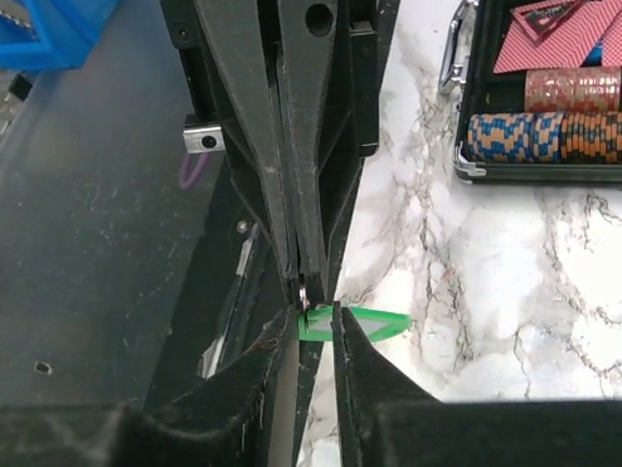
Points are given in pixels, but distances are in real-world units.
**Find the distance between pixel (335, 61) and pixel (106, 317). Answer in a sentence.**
The distance from pixel (335, 61) to pixel (106, 317) is 41.9 centimetres.

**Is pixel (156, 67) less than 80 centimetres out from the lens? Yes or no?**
Yes

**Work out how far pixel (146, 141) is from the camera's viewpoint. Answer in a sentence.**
Along the camera's viewing axis, pixel (146, 141) is 59.6 centimetres out.

